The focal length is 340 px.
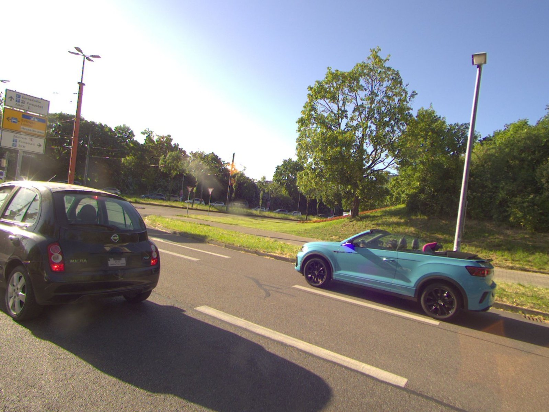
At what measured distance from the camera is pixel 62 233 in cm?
378

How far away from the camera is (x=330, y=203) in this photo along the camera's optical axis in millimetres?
43819

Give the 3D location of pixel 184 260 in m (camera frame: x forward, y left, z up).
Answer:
(9.05, 2.40, -1.39)

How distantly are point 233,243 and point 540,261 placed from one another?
1277 centimetres

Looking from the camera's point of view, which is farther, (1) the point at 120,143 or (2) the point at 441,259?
(1) the point at 120,143

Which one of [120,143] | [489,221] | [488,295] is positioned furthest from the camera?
[120,143]

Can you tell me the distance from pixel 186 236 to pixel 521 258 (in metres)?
14.5

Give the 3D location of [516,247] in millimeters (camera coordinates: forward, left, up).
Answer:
(15519, -11155, -1846)

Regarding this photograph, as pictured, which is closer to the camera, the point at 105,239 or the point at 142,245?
the point at 105,239

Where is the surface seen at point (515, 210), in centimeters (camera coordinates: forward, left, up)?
(1750, -1251, -24)

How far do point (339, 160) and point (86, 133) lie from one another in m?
60.8

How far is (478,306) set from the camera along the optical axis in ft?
19.6

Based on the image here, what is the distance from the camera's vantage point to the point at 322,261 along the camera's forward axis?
7.65m

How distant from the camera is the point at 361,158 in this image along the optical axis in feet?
65.1

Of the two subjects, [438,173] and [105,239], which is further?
[438,173]

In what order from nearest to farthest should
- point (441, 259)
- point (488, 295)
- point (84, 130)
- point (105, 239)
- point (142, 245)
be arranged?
point (105, 239) < point (142, 245) < point (488, 295) < point (441, 259) < point (84, 130)

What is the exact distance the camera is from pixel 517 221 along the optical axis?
17.3m

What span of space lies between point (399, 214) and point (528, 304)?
1556cm

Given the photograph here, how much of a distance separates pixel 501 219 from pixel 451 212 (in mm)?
2657

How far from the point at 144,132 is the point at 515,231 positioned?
241 feet

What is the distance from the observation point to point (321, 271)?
26.4 ft

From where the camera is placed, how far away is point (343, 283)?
7.34 m

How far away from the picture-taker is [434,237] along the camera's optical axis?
18.1 m
